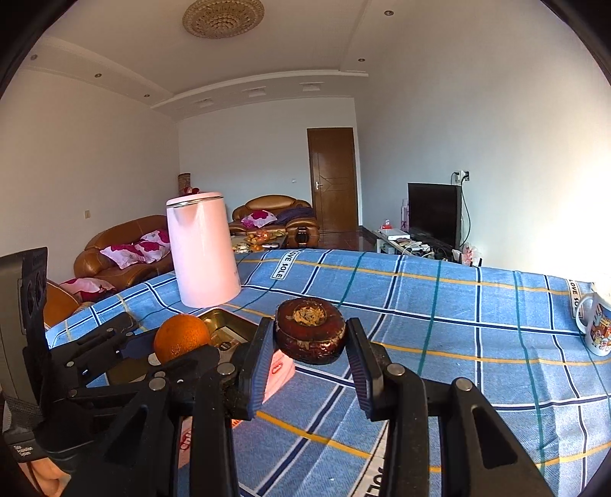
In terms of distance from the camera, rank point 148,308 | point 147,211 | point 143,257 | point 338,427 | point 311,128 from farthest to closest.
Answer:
point 311,128 → point 147,211 → point 143,257 → point 148,308 → point 338,427

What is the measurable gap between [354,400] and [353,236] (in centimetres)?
407.7

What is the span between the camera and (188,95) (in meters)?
2.735

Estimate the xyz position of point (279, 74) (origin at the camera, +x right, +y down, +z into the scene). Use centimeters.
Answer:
(-43.7, -289.2, 272.2)

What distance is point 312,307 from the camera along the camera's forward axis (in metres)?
0.119

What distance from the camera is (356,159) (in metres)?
4.109

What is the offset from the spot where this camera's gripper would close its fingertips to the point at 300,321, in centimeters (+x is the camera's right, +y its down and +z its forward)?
(-0.5, -0.9, -1.8)

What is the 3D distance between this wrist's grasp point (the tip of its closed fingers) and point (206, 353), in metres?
0.070

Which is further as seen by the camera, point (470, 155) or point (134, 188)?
point (134, 188)

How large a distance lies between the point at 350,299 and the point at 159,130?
178.66 inches

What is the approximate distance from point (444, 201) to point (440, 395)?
1.697 meters

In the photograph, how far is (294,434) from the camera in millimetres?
171

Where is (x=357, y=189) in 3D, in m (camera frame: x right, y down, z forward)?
(0.951, -1.431, 4.299)

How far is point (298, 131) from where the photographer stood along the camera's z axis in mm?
3845

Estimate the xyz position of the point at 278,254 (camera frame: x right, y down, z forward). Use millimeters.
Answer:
(-68, -22, 534)

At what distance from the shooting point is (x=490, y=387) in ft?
0.567

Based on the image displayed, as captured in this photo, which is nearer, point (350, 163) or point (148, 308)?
point (148, 308)

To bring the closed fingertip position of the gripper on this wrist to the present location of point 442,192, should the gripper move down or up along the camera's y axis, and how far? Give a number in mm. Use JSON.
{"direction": "up", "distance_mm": 539}

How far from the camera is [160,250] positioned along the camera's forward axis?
2.330 m

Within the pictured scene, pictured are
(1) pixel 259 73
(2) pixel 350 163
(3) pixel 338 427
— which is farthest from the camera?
(2) pixel 350 163

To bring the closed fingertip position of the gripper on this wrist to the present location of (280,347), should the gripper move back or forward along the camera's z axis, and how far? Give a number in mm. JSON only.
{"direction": "back", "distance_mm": 20}

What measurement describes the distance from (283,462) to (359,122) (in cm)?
452.1

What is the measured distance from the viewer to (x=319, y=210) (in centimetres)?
434.9

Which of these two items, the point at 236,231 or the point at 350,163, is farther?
the point at 350,163

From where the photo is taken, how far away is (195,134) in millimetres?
3666

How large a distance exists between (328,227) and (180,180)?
306.4 centimetres

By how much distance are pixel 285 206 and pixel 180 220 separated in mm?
3566
